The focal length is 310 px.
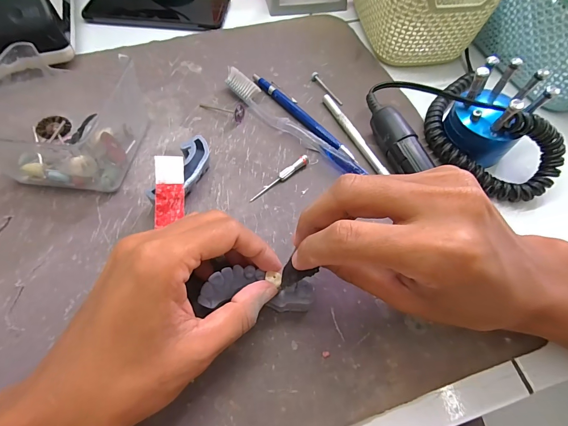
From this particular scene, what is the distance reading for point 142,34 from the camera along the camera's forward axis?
1.158ft

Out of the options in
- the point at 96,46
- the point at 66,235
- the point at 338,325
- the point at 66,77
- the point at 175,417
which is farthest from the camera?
the point at 96,46

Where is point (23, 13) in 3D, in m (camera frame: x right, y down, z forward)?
(-0.223, -0.171, 0.266)

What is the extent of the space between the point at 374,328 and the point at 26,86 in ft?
1.05

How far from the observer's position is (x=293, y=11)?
38.1cm

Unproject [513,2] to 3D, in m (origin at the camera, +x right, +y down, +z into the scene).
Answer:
(0.221, -0.202, 0.299)

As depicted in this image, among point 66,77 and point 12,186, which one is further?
point 66,77

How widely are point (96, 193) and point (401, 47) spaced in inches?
12.32

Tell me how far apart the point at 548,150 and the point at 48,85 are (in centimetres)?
41.2

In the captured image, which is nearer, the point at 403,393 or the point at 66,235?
the point at 403,393

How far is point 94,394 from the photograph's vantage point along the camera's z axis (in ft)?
0.43

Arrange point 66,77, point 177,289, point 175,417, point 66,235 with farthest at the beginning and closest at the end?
point 66,77, point 66,235, point 175,417, point 177,289

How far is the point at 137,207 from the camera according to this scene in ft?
0.79

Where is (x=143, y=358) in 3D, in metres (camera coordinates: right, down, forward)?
(-0.064, 0.066, 0.140)

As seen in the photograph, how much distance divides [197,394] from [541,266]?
7.94 inches

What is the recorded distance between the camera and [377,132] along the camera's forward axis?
0.27m

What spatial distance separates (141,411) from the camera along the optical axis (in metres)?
0.14

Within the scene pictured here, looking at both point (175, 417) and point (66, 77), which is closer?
point (175, 417)

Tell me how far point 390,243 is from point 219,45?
313 mm

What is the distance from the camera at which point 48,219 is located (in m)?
0.23

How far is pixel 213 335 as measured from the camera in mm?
161

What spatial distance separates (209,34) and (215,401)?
35.7cm

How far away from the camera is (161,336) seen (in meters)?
0.15
